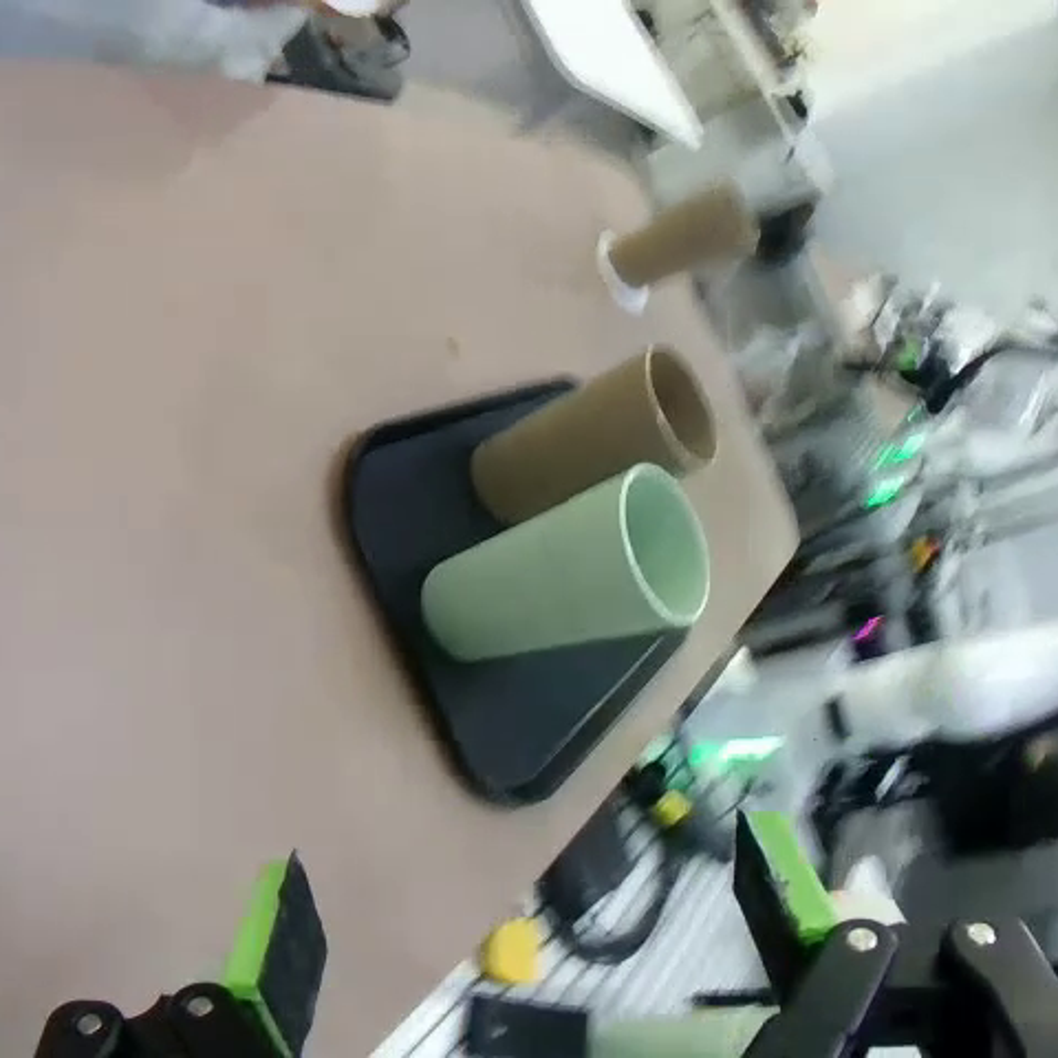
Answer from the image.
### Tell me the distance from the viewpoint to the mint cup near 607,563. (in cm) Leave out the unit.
38.2

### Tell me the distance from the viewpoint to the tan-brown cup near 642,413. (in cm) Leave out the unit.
46.1

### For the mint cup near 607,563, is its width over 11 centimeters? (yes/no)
no

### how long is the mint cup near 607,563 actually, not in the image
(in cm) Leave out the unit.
16.9

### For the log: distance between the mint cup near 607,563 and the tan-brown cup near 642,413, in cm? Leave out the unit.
12.0

